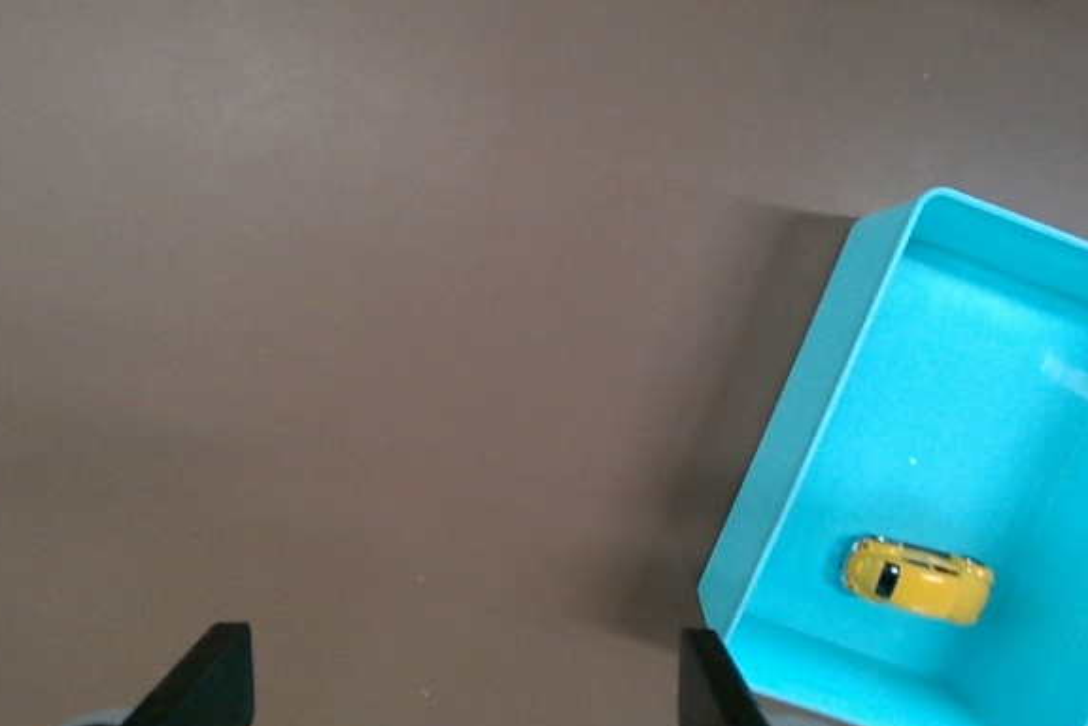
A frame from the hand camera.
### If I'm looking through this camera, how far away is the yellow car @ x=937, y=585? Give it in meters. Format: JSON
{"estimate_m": 0.511}

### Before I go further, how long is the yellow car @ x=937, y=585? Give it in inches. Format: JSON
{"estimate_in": 4.0}

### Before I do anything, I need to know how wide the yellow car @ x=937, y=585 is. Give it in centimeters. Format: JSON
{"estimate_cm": 4.6}

